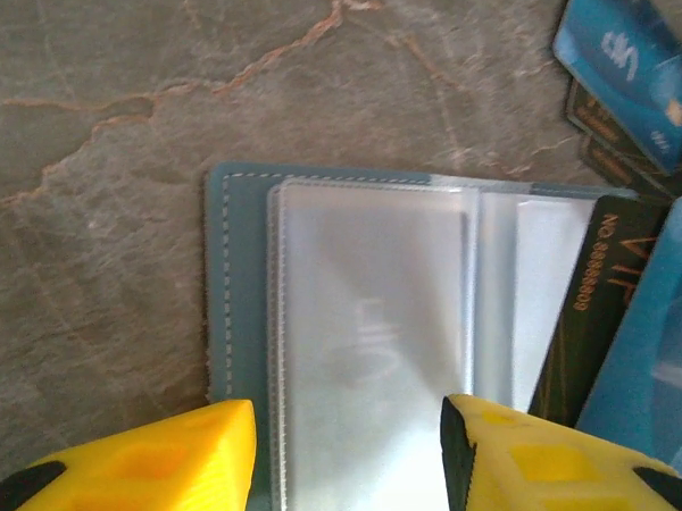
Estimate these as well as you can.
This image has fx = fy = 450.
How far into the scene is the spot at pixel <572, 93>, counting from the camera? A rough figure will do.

156 mm

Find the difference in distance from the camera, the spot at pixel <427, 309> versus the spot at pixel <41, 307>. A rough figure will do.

33 mm

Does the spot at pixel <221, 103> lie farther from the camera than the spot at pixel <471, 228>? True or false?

false

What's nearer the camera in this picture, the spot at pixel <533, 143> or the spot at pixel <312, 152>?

the spot at pixel <312, 152>

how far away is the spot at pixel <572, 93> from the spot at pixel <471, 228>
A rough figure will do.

75 mm

